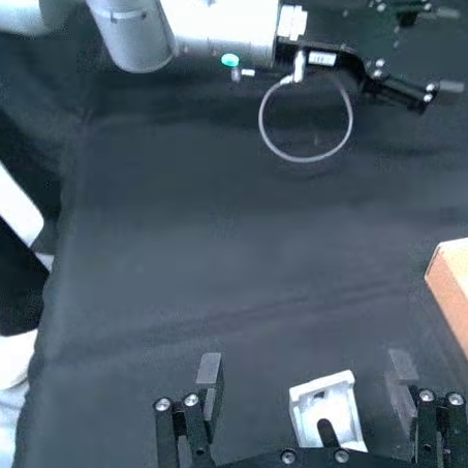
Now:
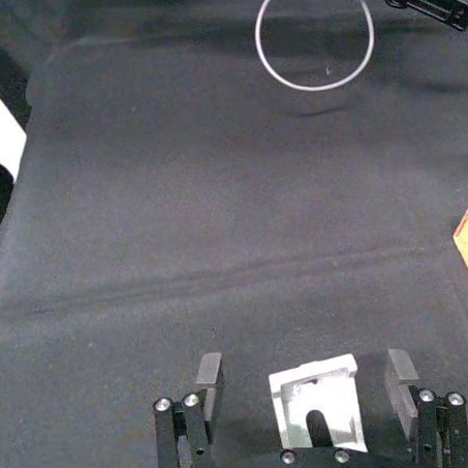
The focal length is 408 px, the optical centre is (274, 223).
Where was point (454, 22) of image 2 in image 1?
[413, 109]
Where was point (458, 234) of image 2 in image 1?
[427, 274]
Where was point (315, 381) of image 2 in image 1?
[323, 393]
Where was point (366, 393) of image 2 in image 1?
[363, 403]
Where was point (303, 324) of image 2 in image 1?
[308, 352]
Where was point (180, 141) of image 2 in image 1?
[197, 204]
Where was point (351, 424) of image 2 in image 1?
[353, 430]
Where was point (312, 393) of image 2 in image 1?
[320, 403]
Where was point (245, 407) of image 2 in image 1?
[266, 420]
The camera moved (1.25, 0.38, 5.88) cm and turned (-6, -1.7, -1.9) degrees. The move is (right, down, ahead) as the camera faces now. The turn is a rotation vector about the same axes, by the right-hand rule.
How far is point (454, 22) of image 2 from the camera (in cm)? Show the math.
In image 1: (413, 109)
Lens distortion: small
With the camera's turn undone = (413, 109) rotated by (6, 1.7, 1.9) degrees = (437, 65)
Disparity in y = 65 - 22 = 43 px
Pixels from centre = 65 - 223 = -158 px
Depth = (focal length * move down - pixels from centre * move ahead) / disparity = (408 * 0.38 - (-158) * 5.88) / 43 = (155.04 - (-929.04)) / 43 = 1084.08 / 43 = 25.2 cm
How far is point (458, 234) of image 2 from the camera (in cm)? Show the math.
In image 1: (427, 274)
Lens distortion: small
With the camera's turn undone = (427, 274) rotated by (6, 1.7, 1.9) degrees = (439, 237)
Disparity in x = 439 - 458 = -19 px
Pixels from centre = 439 - 274 = 165 px
Depth = (focal length * move right - pixels from centre * move ahead) / disparity = (408 * 1.25 - 165 * 5.88) / (-19) = (510 - 970.2) / (-19) = -460.2 / (-19) = 24.2 cm
